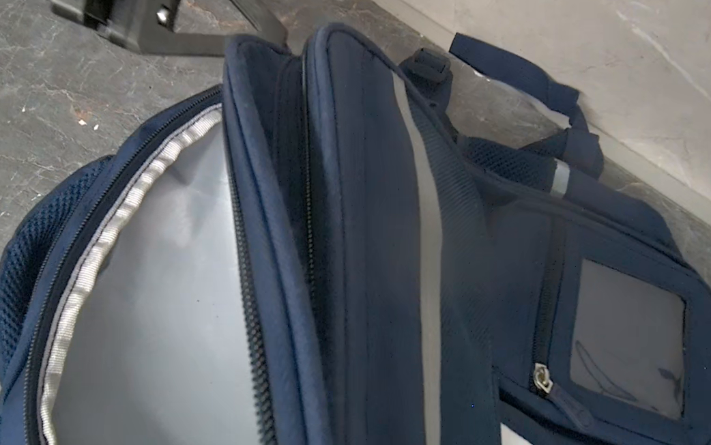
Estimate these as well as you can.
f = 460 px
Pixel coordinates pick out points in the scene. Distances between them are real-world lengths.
**Question:** Calculate the distance from point column 657, row 170 to point column 65, row 366. Roughly is fine.
**Answer:** approx 18 in

**Question:** Give the depth of point column 392, row 27 relative to the camera. Roughly is fine.
**Answer:** About 18 in from the camera.

**Question:** What distance is there between point column 134, row 26 and point column 680, row 411? Roughly is fine.
**Answer:** About 14 in, straight-line.

**Question:** Tell which is farther away: point column 65, row 366 or point column 93, row 16.
**Answer:** Point column 93, row 16 is deeper.

**Question:** Now determine: point column 657, row 170 or point column 110, row 225, which is farther from the camera?
**Answer:** Point column 657, row 170, it's more distant.

**Question:** Point column 134, row 26 vs point column 680, row 411, which is nearer the lens?
**Answer:** Point column 134, row 26 is nearer.

**Question:** In three-dimensional space, how far apart are point column 93, row 16 and point column 110, row 225? Roughly is fine.
**Answer:** About 4 in, straight-line.

